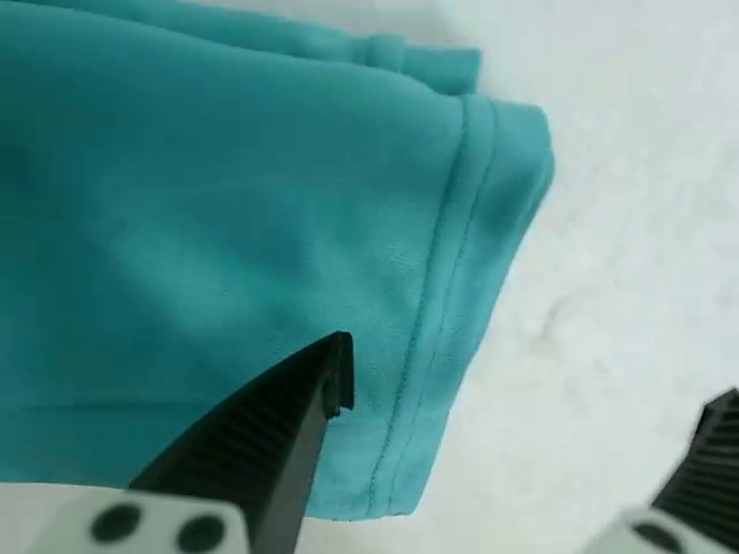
**Question:** Please compare pixel 94,356 and pixel 297,84 and say which is nearer to the camera.
**Answer:** pixel 297,84

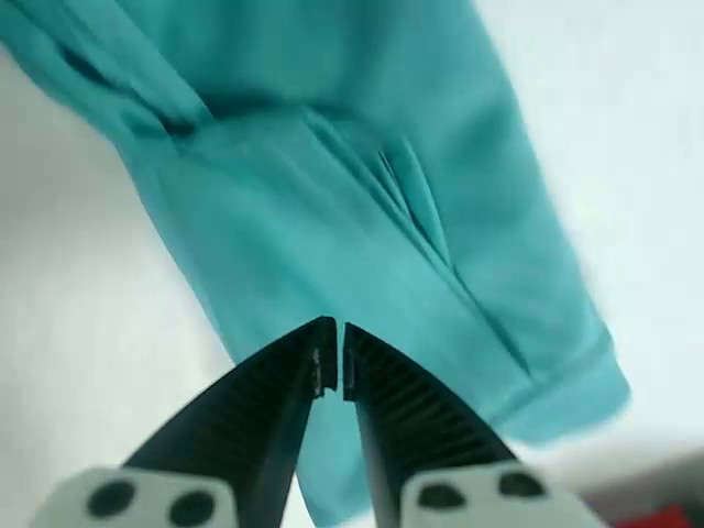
**Question:** Please compare pixel 177,37 and pixel 646,315 and say which is nearer to the camera.
**Answer:** pixel 177,37

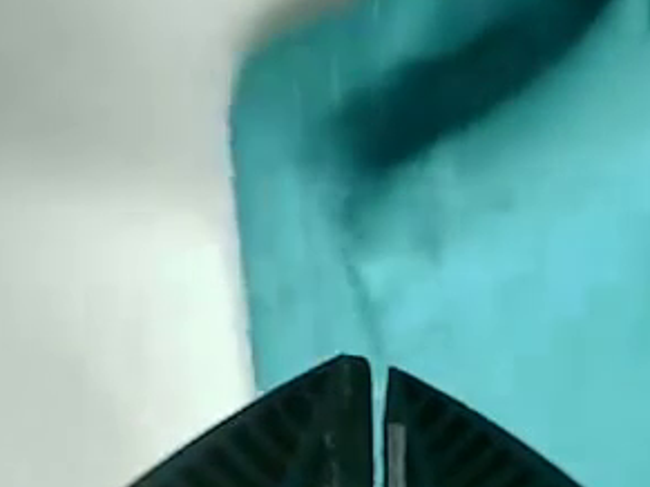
**Question:** Please compare pixel 179,385 and pixel 479,485 and say which is nearer to the camera.
**Answer:** pixel 479,485

